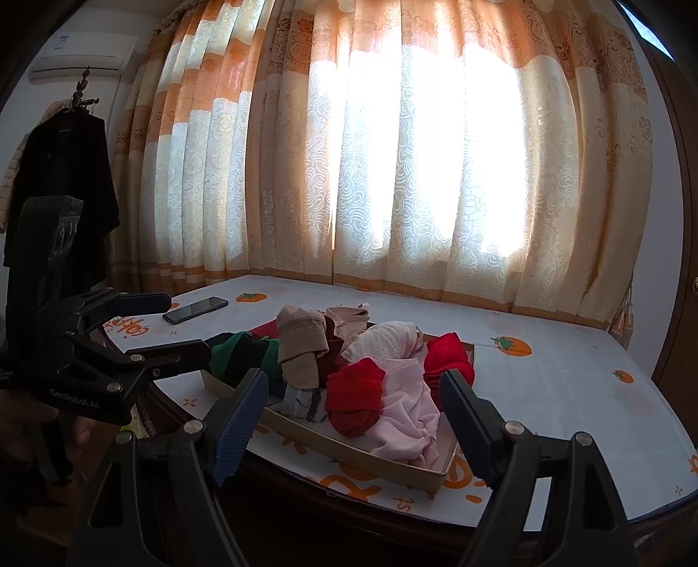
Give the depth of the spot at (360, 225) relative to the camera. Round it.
66 centimetres
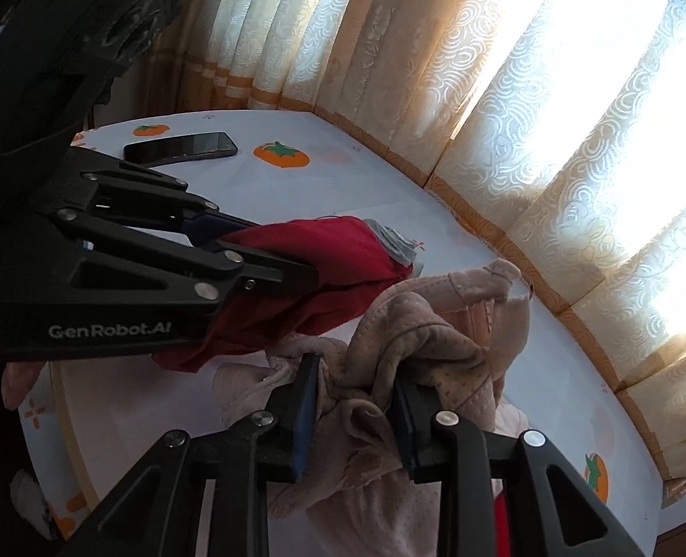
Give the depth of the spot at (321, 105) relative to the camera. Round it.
51 centimetres
